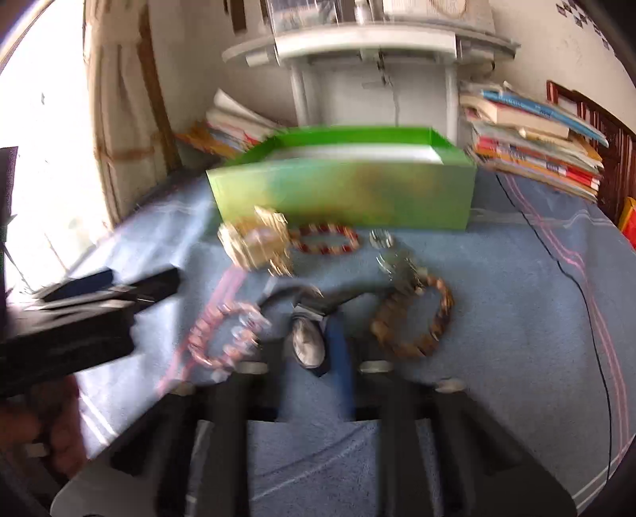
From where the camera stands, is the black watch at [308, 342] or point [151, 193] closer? black watch at [308, 342]
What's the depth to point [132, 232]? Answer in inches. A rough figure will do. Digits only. 13
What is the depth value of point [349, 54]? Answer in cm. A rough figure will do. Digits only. 32
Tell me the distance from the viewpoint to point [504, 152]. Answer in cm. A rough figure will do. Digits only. 30
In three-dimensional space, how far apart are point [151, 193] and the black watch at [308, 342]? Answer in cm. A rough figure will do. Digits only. 51
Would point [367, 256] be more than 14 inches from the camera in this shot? No
